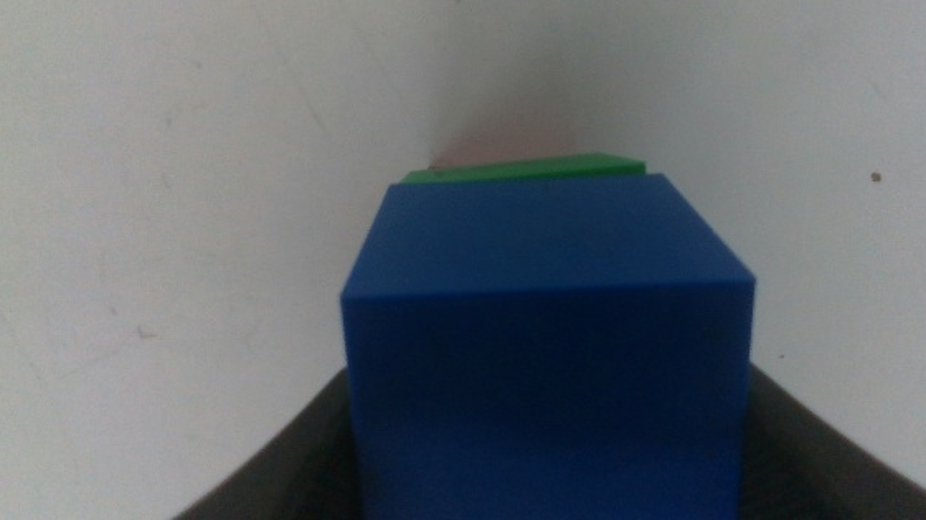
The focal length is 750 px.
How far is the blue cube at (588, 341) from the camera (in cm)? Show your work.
Actual span ≈ 5.7 cm
Endpoints: (345, 341), (750, 341)
Span in the image = 750 − 345 = 405 px
Depth = focal length × actual span ÷ span in the image = 750 × 5.7 ÷ 405 = 10.6 cm
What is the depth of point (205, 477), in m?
0.248
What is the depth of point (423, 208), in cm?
16.0
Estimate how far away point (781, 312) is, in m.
0.254
